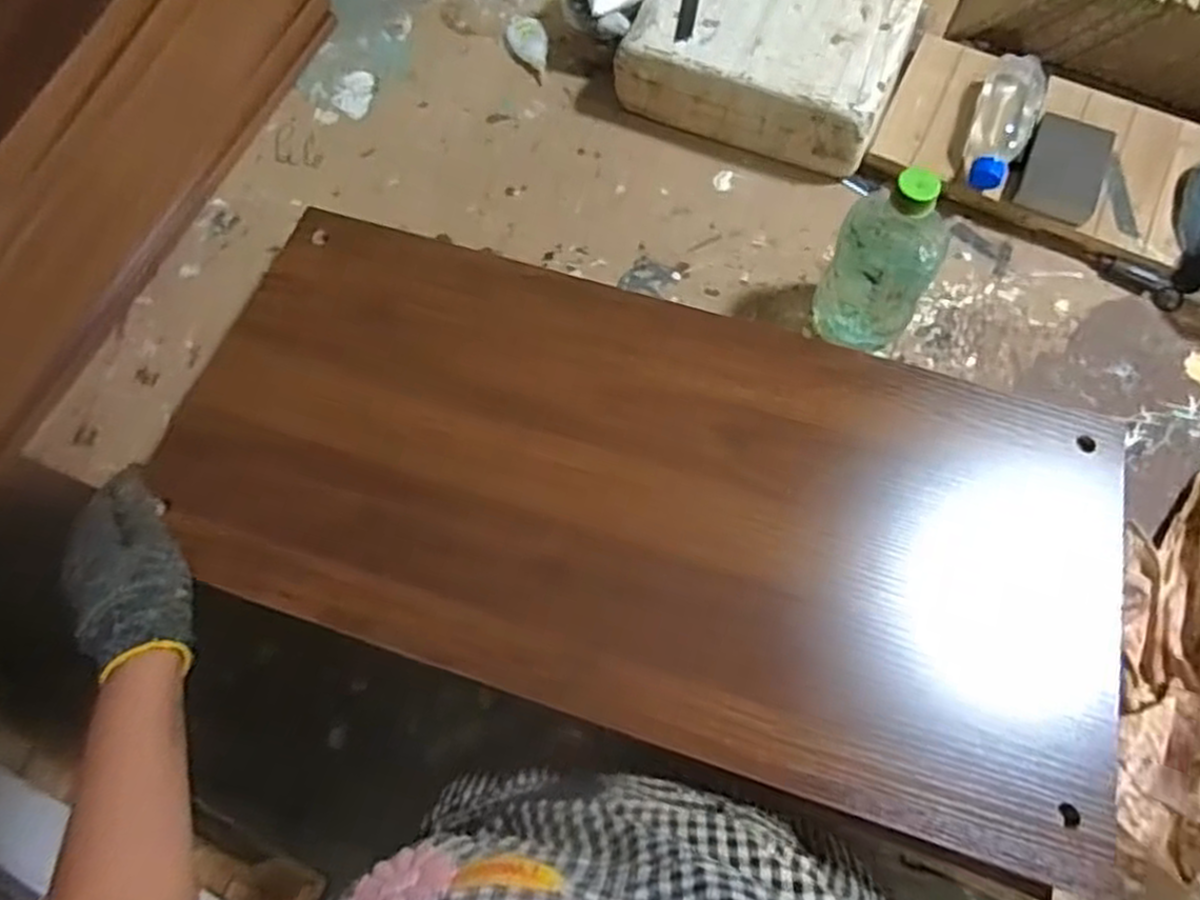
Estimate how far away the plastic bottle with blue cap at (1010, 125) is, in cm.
74.4
